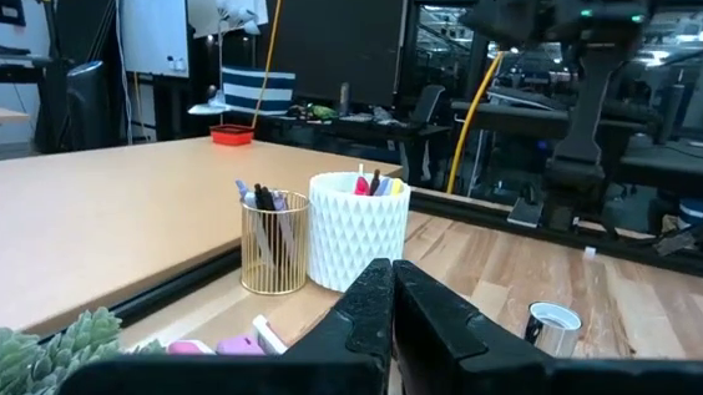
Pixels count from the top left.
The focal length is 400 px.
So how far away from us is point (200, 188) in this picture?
84.2 cm.
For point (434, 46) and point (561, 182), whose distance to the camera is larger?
Point (434, 46).
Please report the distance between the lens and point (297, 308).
43.1 cm.
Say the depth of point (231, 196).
80.2 cm.
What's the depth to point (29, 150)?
315.2 cm.
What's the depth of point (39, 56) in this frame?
306.9 cm.
